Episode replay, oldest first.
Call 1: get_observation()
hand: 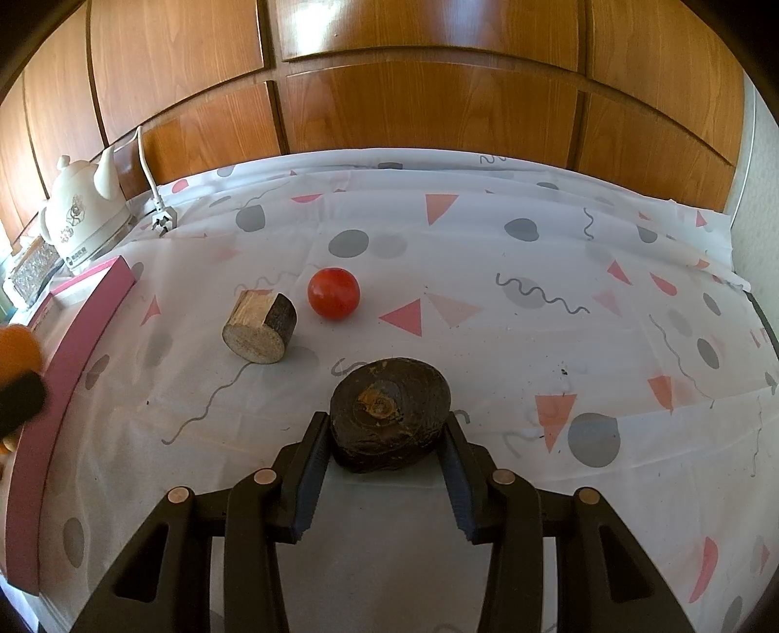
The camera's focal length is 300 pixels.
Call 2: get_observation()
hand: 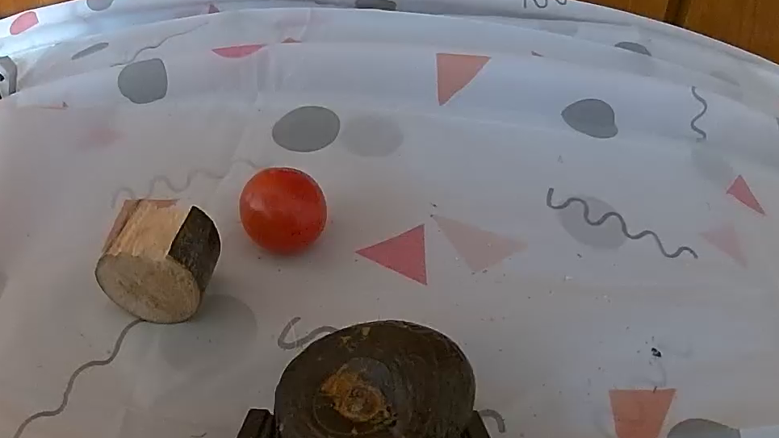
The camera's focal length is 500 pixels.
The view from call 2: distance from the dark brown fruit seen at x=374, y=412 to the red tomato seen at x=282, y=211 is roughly 79 mm
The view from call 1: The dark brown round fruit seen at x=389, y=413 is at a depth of 104 mm.
